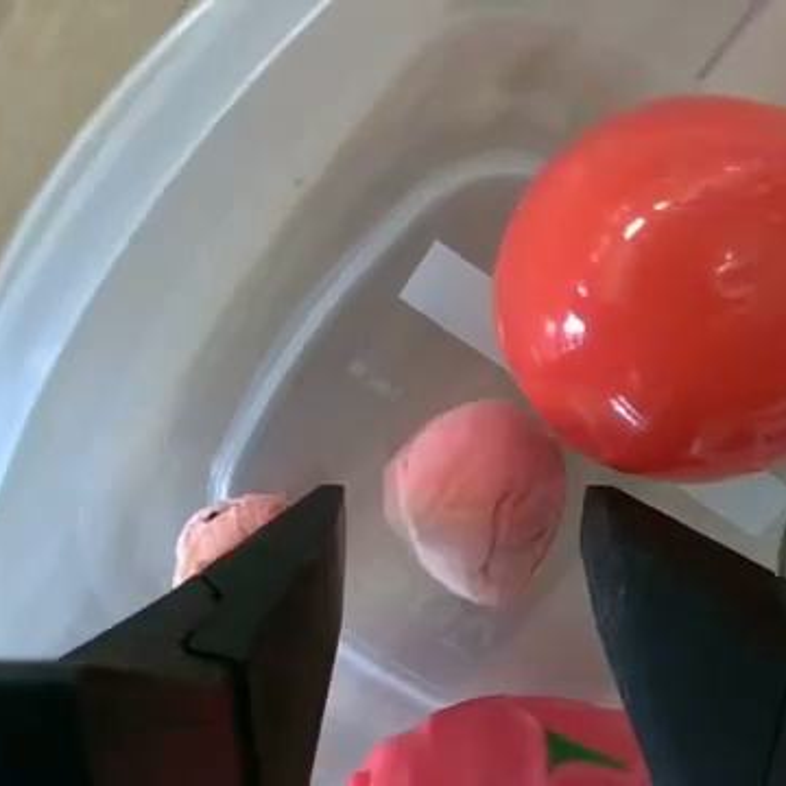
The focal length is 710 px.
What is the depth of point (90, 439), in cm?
14.0
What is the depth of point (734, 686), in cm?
6.7
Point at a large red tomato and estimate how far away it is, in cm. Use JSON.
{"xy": [706, 260], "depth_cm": 8.5}
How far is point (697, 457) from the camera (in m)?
0.095
